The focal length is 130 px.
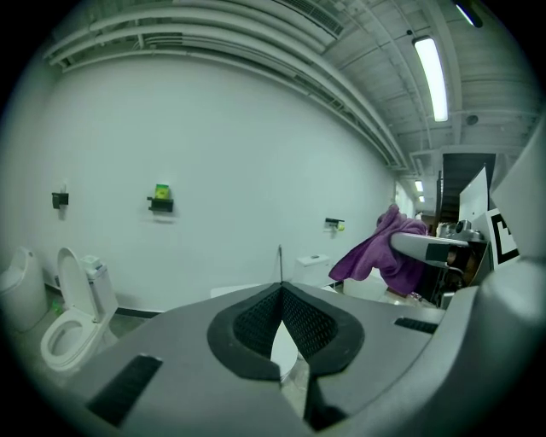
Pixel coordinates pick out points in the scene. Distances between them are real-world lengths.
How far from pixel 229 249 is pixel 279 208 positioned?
615mm

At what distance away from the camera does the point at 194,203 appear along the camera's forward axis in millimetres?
915

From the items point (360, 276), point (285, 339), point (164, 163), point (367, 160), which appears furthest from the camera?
point (367, 160)

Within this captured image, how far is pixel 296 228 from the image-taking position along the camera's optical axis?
1415 millimetres

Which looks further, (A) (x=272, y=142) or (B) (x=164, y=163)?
(A) (x=272, y=142)

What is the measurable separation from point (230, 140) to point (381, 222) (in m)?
1.19

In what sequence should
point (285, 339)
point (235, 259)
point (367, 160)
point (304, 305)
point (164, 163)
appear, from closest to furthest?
point (304, 305) → point (285, 339) → point (164, 163) → point (235, 259) → point (367, 160)

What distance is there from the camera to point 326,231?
166.1 cm

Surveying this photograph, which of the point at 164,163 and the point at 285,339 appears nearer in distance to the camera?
the point at 285,339

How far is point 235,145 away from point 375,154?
9.338 ft

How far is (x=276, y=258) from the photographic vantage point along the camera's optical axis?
1.35 m

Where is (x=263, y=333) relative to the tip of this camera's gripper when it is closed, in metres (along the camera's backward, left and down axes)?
(0.035, 0.018, 0.029)

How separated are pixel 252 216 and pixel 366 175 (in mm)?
2201

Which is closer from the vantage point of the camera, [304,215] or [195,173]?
[195,173]

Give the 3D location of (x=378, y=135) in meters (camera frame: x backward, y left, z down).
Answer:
(-1.585, -1.652, -1.379)

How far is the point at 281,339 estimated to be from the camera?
61.2 centimetres

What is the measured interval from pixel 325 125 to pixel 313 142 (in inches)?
15.53

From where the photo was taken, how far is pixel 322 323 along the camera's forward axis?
60 millimetres

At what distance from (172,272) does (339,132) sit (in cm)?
259.7

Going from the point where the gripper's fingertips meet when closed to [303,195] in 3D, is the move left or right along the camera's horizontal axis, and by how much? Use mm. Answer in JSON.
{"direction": "right", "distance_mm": 274}

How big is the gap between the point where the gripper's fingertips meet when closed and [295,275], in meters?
1.14

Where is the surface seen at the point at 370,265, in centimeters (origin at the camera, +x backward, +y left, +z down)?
(-15.1, -12.8, 6.4)

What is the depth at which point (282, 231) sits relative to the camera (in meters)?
1.34

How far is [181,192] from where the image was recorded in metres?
0.85

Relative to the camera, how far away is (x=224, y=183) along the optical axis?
1.01m

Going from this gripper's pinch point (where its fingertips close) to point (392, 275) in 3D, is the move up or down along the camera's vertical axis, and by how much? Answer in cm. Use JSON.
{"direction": "down", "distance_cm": 2.6}

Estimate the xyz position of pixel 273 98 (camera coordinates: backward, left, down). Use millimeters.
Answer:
(-1073, 46, -1271)
